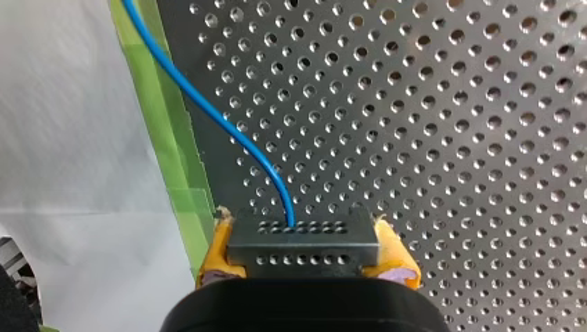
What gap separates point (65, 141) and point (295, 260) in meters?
0.36

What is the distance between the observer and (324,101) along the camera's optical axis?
0.30 meters

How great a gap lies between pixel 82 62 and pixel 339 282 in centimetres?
33.9

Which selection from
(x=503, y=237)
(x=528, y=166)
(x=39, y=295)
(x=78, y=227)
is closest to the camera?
(x=528, y=166)

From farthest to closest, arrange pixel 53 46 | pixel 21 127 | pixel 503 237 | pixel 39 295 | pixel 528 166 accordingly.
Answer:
pixel 39 295
pixel 21 127
pixel 53 46
pixel 503 237
pixel 528 166

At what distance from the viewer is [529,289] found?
333mm

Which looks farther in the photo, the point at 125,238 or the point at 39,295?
the point at 39,295

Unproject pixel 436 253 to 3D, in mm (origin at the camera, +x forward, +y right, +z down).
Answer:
(339, 115, 62)

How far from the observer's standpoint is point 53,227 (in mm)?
467

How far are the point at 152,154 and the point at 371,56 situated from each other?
205 millimetres

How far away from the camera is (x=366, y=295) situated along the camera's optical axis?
3.17 inches

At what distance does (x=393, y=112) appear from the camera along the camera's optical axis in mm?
293

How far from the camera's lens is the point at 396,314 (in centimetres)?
7.6

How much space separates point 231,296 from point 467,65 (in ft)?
0.80

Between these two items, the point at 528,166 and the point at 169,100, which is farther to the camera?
the point at 169,100

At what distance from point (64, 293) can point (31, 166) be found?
176mm

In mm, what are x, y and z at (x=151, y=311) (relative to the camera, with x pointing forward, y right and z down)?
(474, -163, 152)

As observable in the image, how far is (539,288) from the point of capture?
33.1 centimetres

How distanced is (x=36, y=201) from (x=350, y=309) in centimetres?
47.8

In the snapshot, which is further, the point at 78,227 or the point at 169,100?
the point at 78,227

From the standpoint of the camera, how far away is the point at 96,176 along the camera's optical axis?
403 millimetres

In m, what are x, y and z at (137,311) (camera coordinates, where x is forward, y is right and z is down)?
(0.481, -0.181, 0.154)

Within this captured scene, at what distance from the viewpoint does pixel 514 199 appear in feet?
0.99
